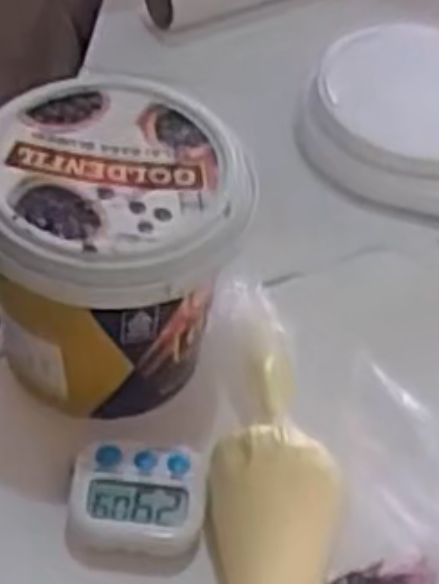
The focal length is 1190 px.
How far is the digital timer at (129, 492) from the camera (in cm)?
57.2
